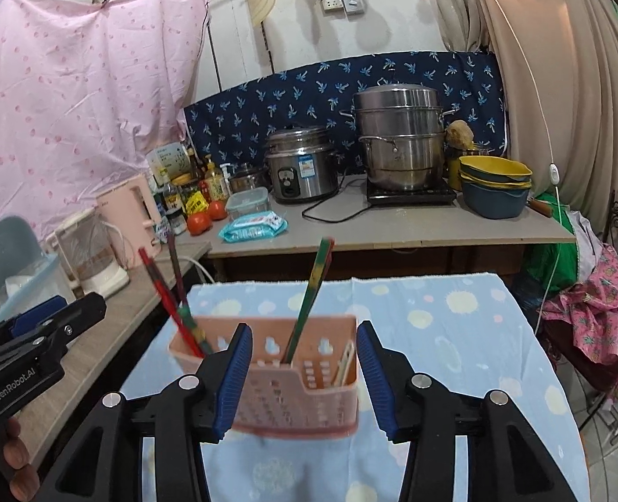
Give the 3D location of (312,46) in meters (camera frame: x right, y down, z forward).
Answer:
(0.018, -0.930, 0.975)

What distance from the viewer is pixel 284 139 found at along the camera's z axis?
0.86 m

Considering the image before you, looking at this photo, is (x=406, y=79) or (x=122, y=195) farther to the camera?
(x=406, y=79)

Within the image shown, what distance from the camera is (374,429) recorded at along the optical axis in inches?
10.40

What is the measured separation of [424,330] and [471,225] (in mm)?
396

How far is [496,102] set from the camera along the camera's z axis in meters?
0.76

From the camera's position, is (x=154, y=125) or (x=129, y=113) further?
(x=154, y=125)

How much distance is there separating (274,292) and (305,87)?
887mm

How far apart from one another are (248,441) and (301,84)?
1171 millimetres

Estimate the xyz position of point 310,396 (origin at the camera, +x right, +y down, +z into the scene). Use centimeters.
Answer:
(0.2, 13.3, 22.5)

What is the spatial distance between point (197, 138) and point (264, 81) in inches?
17.82

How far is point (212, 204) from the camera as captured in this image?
950 millimetres

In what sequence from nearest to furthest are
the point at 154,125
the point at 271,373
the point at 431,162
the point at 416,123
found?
1. the point at 271,373
2. the point at 416,123
3. the point at 431,162
4. the point at 154,125

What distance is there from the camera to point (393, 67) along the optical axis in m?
0.87

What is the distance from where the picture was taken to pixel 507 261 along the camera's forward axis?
0.68 meters

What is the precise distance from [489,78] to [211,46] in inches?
50.78

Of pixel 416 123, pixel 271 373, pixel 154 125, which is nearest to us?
pixel 271 373

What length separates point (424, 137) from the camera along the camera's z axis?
689 mm

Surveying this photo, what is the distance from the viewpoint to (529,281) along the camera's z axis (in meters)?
0.69

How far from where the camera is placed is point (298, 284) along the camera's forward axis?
55.6cm

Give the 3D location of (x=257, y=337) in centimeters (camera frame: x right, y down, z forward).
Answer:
(-5.5, 9.4, 28.0)

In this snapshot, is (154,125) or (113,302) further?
(154,125)

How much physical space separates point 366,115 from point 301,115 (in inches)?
16.45
